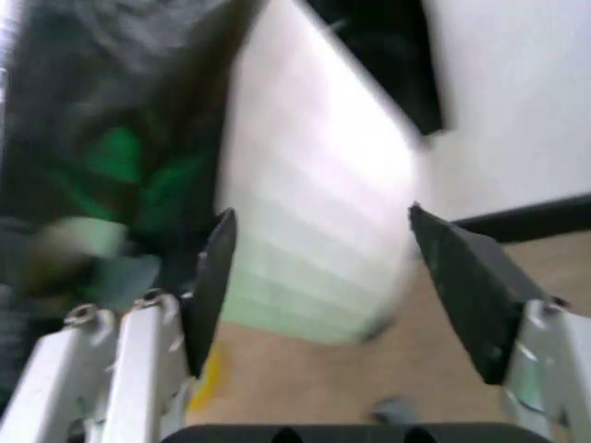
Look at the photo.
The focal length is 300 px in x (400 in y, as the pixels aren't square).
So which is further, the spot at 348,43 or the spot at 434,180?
The spot at 434,180, by depth.
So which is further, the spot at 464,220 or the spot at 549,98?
The spot at 464,220, by depth.
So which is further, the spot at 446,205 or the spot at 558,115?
The spot at 446,205, by depth.
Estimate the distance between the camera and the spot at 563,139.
That's 41.2cm.
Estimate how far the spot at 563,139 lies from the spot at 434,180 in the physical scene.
17.1cm
